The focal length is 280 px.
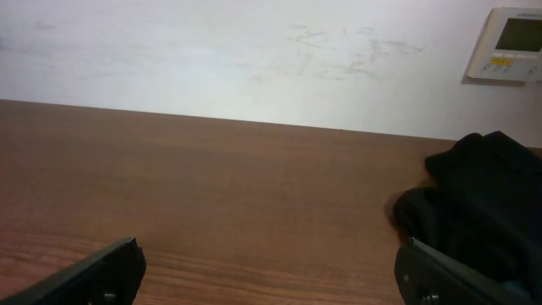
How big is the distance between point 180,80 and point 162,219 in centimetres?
36.0

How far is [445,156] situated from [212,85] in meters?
0.472

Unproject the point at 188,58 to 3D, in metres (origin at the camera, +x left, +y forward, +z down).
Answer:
(0.170, 0.582, -0.197)

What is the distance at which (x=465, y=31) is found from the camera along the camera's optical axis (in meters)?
0.517

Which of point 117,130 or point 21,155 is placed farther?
point 117,130

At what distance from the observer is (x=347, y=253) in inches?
12.41

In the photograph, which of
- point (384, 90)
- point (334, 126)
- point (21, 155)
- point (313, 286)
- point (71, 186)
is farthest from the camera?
point (334, 126)

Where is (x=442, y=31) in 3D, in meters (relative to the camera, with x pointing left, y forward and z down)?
(-0.333, 0.521, -0.229)

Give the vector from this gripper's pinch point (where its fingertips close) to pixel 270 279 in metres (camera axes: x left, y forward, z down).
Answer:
(-0.002, 0.186, 0.096)

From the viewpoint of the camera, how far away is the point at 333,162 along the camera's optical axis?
495mm

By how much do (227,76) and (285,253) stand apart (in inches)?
16.18

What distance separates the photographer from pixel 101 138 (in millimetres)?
519

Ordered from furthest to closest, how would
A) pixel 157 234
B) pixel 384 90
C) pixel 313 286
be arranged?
pixel 384 90 → pixel 157 234 → pixel 313 286

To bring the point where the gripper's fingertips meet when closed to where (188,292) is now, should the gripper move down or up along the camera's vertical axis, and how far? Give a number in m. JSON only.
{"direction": "down", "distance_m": 0.101}

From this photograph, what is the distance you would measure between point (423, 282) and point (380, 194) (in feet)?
1.187

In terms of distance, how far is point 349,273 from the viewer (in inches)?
11.52

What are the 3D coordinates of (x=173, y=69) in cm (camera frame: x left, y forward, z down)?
(20.7, 59.6, -17.7)

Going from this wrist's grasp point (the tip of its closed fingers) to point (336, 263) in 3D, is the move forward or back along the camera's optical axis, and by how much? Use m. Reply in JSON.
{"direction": "forward", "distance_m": 0.208}

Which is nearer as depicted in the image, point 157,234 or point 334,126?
point 157,234

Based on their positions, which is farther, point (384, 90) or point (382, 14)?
point (384, 90)

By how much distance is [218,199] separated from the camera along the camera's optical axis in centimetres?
38.6

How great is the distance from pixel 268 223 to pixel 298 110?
0.330m

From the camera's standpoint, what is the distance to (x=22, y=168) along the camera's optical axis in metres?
0.421

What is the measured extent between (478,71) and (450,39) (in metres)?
0.087

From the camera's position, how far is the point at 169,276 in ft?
0.905

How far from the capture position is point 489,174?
1.218 ft

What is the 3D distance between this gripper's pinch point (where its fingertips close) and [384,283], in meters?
0.246
